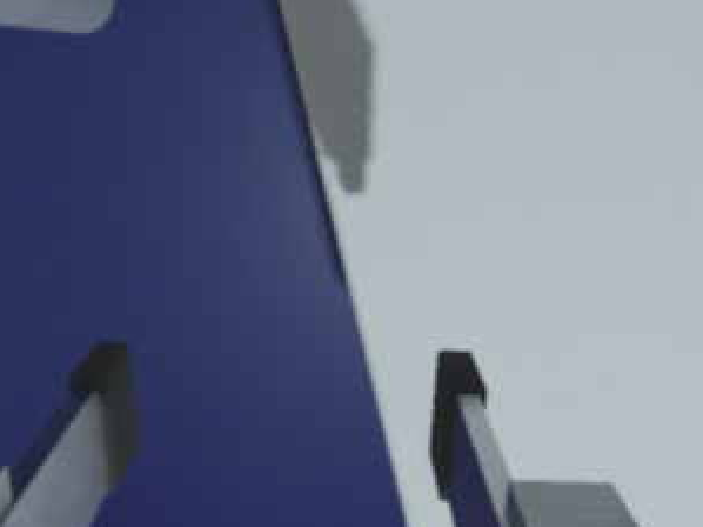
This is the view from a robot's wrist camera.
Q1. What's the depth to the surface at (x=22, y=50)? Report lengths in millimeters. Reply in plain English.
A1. It's roughly 905 mm from the lens.

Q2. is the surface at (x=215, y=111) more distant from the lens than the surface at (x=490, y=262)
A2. Yep

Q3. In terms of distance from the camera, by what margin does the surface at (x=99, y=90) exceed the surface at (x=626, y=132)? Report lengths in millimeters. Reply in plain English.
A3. 663 mm farther.

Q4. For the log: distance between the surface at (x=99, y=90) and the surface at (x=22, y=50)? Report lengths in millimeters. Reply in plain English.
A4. The distance is about 107 mm.

